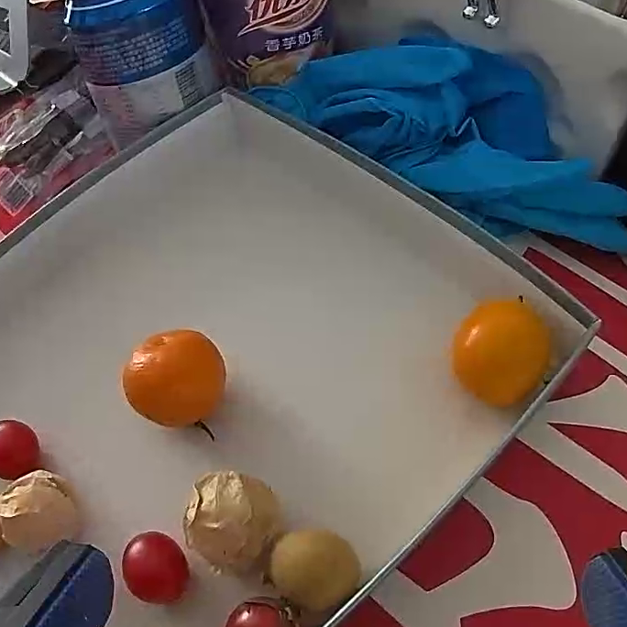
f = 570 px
Prompt: Looking at the kiwi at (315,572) and the smooth orange at (172,378), which would measure shorter in length if you took a ruler to it?
Response: kiwi

Prompt: Direction check: does moving the tray at (330,279) to the smooth orange at (172,378) mean going left or right in the image?
Response: left

Prompt: How far should the kiwi at (315,572) move left/right, up/down and forward/back, in the camera's frame, to reach where the smooth orange at (172,378) is? (in centimeters)
Response: left by 5; up by 6; forward by 3

Prompt: Imagine the robot picked up the tray at (330,279) and placed it at the kiwi. Would it have moved the object closer to the camera or farther from the camera?
Response: closer

